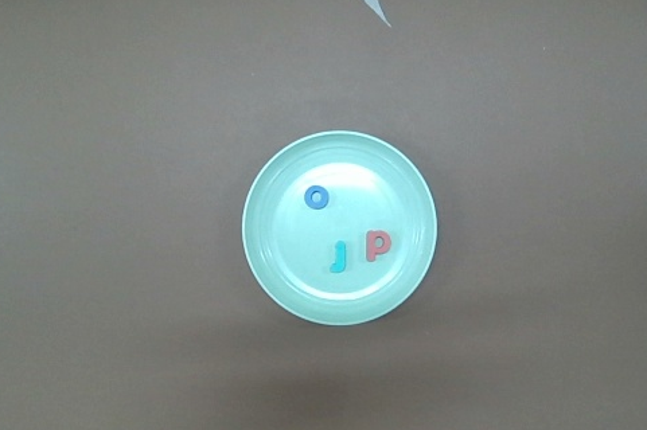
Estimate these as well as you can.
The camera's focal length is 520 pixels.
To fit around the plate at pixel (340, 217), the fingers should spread 19.7 centimetres.
